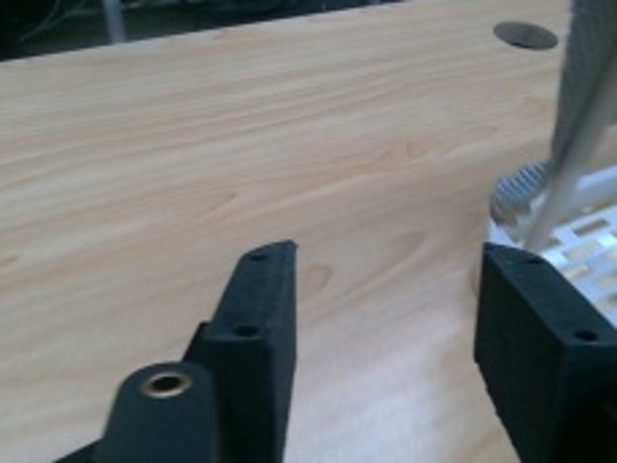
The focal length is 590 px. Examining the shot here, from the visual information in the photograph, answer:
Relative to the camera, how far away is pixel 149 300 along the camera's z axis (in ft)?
0.754

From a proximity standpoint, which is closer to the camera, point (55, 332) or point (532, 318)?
point (532, 318)

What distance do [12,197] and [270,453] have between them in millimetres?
237

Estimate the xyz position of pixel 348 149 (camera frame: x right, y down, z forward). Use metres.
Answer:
(0.022, -0.044, 0.315)

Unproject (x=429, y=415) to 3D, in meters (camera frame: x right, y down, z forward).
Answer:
(0.042, 0.064, 0.198)

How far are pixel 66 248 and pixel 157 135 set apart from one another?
0.295 ft

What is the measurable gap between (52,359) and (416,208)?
17.0 centimetres

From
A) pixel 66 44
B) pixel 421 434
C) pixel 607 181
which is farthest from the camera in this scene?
pixel 66 44

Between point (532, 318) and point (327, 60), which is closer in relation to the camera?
point (532, 318)

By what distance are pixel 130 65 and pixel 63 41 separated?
1491mm

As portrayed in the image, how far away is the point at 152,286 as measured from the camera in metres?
0.235

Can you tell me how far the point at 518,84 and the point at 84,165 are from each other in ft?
0.890

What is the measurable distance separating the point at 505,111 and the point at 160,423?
1.107 feet

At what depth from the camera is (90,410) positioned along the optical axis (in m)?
0.193

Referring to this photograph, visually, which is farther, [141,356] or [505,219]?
[505,219]

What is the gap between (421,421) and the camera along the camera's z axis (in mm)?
197

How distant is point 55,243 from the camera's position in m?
0.249

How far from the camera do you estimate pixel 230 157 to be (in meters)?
0.303

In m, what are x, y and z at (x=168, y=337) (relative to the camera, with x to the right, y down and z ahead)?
(-0.052, 0.040, 0.216)

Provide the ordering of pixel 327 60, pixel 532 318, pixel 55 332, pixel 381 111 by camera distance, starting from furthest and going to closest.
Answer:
1. pixel 327 60
2. pixel 381 111
3. pixel 55 332
4. pixel 532 318

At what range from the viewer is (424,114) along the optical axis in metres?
0.346

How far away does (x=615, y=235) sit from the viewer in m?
0.256

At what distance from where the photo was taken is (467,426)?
196 mm
